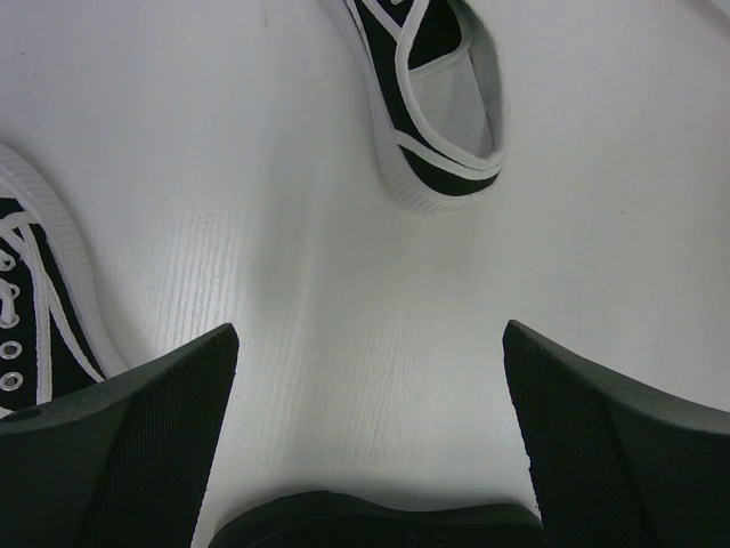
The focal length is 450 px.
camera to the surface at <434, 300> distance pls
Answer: The camera is 32.6 cm from the surface at <434, 300>.
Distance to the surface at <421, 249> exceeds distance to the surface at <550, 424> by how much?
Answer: Just about 21.3 cm.
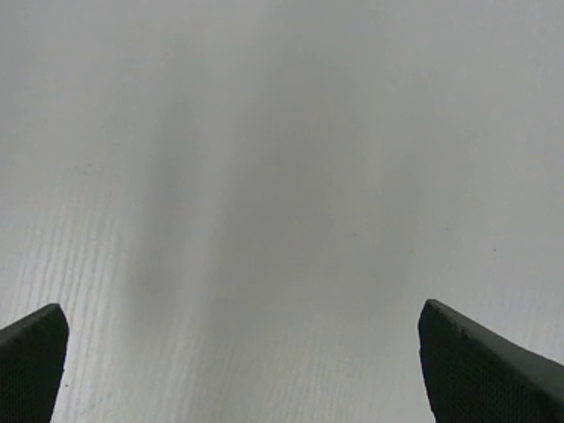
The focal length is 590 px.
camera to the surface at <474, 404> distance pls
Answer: The camera is 11.3 cm from the surface at <474, 404>.
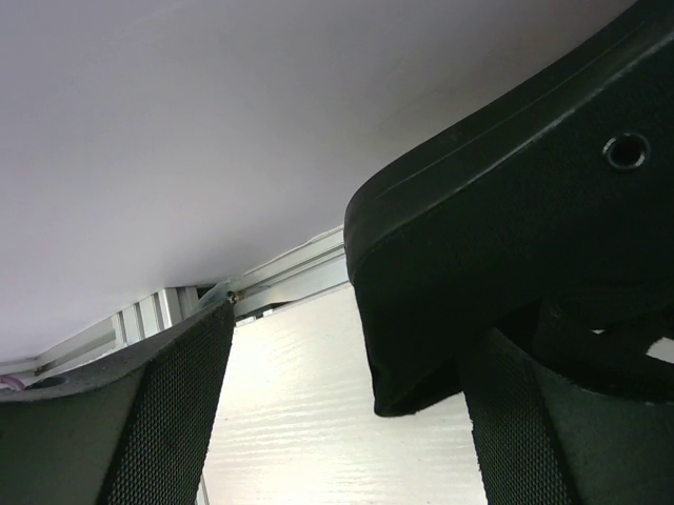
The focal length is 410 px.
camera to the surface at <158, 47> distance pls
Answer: The camera is 10.5 cm from the surface at <158, 47>.
